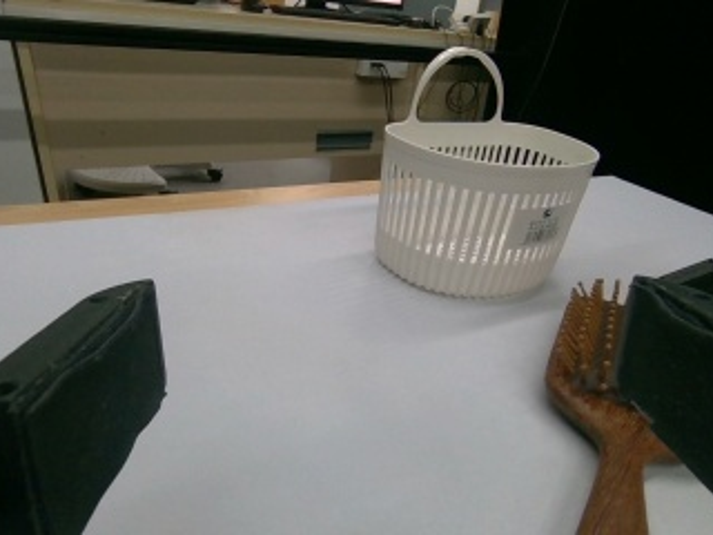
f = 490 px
Input: Between the basket at (480,210) and the hairbrush at (589,368), how far is it?
Output: 11.4 cm
Input: What depth does the camera see the basket at (480,210) at?
Output: 31.2 cm
Input: quick check: the spot at pixel (694,375) or the spot at pixel (604,366) closer to cam?
Output: the spot at pixel (694,375)
Input: I need to know if the spot at pixel (268,400) is closer than 38 cm to the camera.
Output: yes
Input: What margin of depth does the spot at pixel (61,154) have over the spot at pixel (96,371)?
Output: 119.3 cm
Input: For this image, determine the depth of the hairbrush at (589,368).
Output: 25.8 cm
